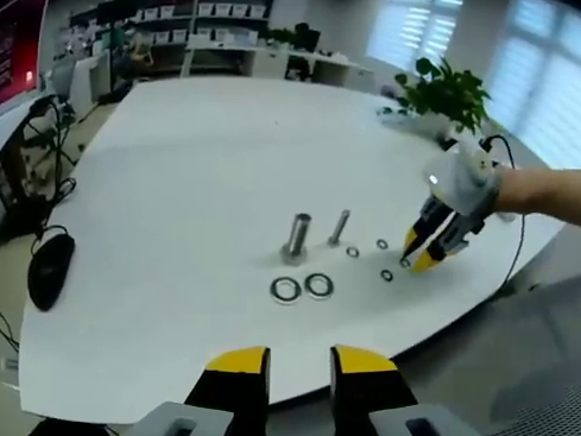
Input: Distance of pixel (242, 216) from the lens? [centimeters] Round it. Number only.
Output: 36
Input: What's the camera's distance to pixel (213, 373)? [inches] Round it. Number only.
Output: 3
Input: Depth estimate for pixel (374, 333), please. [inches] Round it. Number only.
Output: 10
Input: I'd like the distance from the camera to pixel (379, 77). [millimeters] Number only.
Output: 3480
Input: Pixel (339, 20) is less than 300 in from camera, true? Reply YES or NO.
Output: YES
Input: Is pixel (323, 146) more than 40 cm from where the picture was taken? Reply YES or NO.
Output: YES
